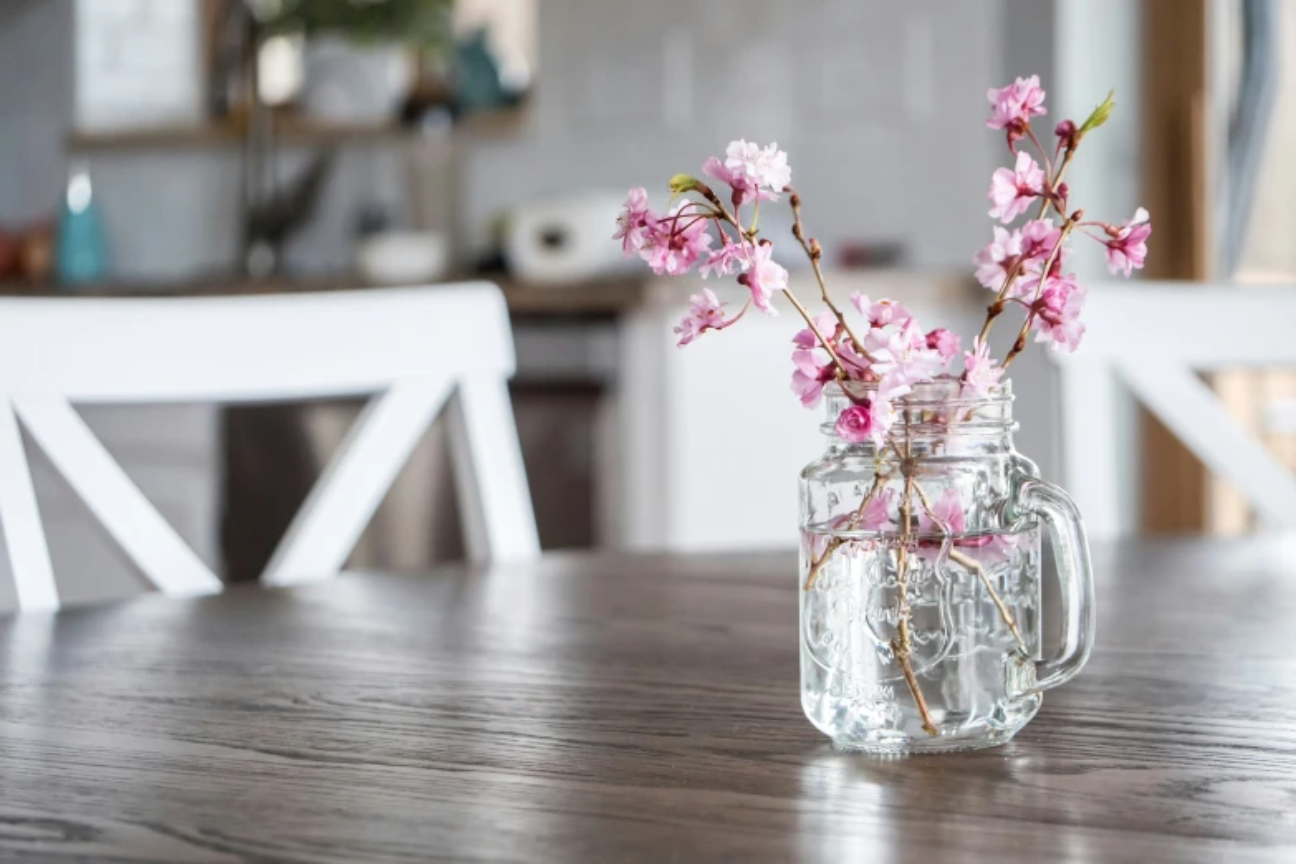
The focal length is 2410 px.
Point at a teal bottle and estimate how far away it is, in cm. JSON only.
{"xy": [80, 232], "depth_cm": 353.5}
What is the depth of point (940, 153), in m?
3.286
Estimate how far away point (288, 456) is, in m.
3.050
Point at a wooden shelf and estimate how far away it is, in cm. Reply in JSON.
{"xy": [285, 134], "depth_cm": 364.4}
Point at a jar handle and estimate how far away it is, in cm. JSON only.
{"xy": [1070, 580], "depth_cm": 89.3}
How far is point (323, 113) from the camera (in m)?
3.579
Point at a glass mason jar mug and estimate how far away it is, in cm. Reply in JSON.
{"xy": [932, 580], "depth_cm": 88.5}
